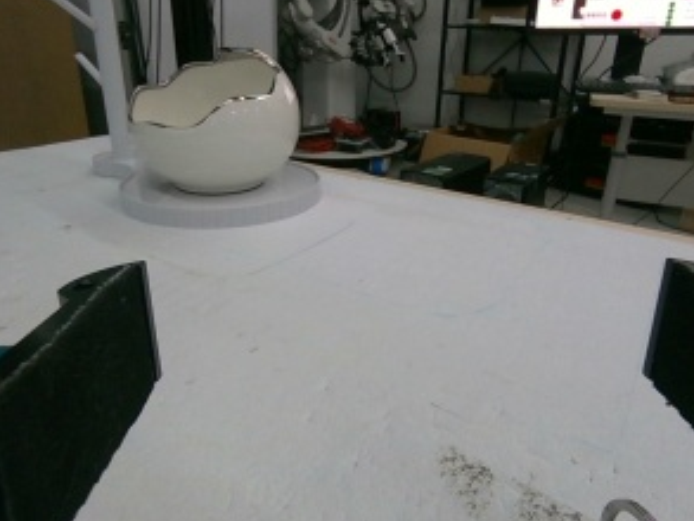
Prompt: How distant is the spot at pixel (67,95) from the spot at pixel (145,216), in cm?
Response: Around 194.0cm.

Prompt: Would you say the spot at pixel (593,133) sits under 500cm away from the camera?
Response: Yes.

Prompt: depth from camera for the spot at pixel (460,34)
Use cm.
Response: Around 321.6cm.

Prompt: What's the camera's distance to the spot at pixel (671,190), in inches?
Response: Around 63.5in.

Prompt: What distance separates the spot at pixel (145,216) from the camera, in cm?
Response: Around 38.5cm.

